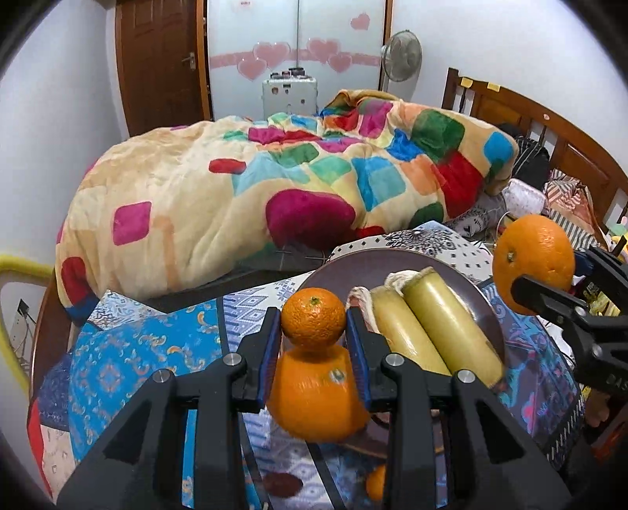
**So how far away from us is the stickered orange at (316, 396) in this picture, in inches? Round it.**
4 in

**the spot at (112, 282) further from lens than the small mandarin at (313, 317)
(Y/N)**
Y

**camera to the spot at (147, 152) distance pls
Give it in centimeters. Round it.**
48 cm

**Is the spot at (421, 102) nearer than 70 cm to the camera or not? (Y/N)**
N

